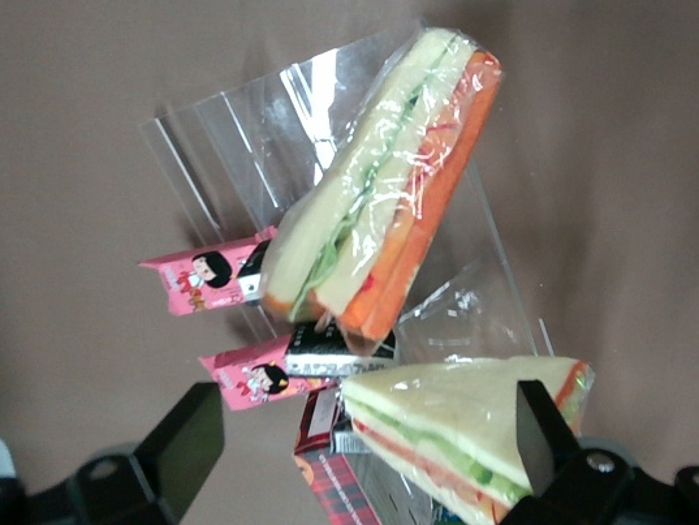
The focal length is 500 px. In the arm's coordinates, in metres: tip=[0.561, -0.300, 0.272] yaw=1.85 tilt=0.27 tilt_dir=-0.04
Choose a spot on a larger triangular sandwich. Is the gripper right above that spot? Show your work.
Larger triangular sandwich: pixel (465, 422)
Spot straight below the gripper: (389, 311)
Gap right in the picture ~ 0.032 m
Gap up in the picture ~ -0.084 m
Picture right, in the arm's axes = (cos(yaw), sin(yaw)) = (cos(1.85), sin(1.85)) = (-0.276, 0.961)
Picture up, in the arm's axes = (-sin(yaw), cos(yaw)) = (-0.961, -0.276)
Move = gap right * picture right + gap up * picture up = 0.032 * (-0.276, 0.961) + (-0.084) * (-0.961, -0.276) = (0.072, 0.054) m
New position = tip + move = (0.561, -0.300) + (0.072, 0.054) = (0.633, -0.246) m
Length of the move = sqrt(0.072**2 + 0.054**2) = 0.090 m
Lined up (within 0.02 m)? 0.090 >= 0.02, so no
